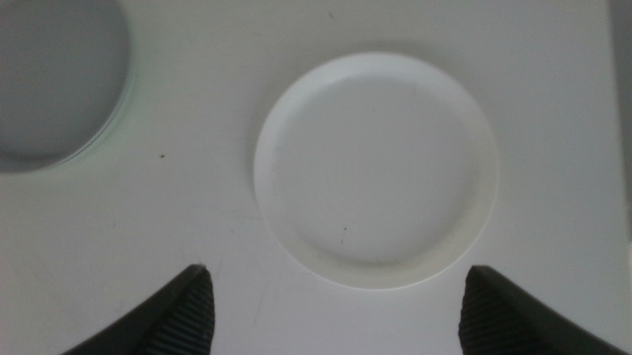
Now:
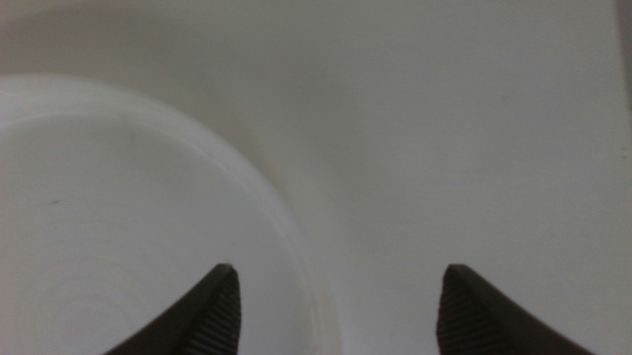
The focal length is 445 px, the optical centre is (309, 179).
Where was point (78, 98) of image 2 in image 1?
[395, 71]
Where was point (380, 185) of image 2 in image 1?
[515, 132]
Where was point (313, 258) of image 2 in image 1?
[480, 156]
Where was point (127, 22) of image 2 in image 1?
[422, 48]
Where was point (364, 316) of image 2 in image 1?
[499, 185]
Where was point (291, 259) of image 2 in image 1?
[470, 154]
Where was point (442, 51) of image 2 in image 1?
[548, 87]
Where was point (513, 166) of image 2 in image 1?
[572, 136]
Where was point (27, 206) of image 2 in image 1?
[355, 109]
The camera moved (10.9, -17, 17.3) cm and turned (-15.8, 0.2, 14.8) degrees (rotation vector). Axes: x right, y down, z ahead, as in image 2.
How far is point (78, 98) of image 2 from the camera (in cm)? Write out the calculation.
In image 1: (395, 71)
Lens distortion: small
With the camera's turn undone = (395, 71) rotated by (15.8, -0.2, -14.8) degrees = (353, -92)
Disparity in x = 353 - 78 = 275 px
Pixels from centre = 353 - 309 = 44 px
Depth = (focal length · move right - pixels from centre · move ahead) / disparity = (445 · 10.9 - 44 · 17.3) / 275 = (4850.5 - 761.2) / 275 = 4089.3 / 275 = 14.9 cm
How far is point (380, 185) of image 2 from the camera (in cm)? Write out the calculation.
In image 1: (515, 132)
Lens distortion: small
With the camera's turn undone = (515, 132) rotated by (15.8, -0.2, -14.8) degrees = (494, -55)
Disparity in y = -55 - 185 = -240 px
Pixels from centre = -55 - 179 = -234 px
Depth = (focal length · move down - pixels from centre · move ahead) / disparity = (445 · (-17) - (-234) · 17.3) / (-240) = (-7565 - (-4048.2)) / (-240) = -3516.8 / (-240) = 14.7 cm
